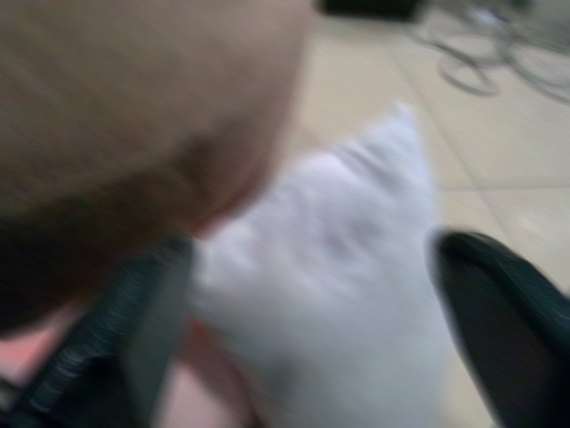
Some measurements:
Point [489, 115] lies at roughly 0.91 meters from the camera.
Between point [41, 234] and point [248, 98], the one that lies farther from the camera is point [248, 98].
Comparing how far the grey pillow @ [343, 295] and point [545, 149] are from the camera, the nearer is the grey pillow @ [343, 295].
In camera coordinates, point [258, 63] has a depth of 0.30 meters.
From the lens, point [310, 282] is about 0.23 meters away.
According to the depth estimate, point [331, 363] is 0.25 meters from the camera.
